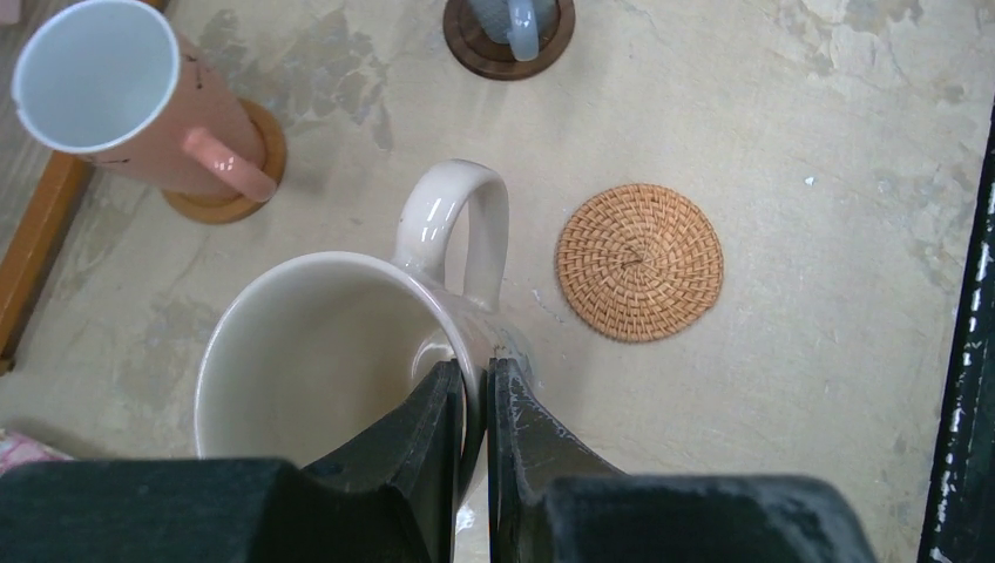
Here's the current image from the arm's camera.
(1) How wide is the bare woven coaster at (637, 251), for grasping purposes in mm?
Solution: 99
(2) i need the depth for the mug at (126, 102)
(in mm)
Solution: 277
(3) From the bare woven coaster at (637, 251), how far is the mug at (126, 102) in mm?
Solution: 304
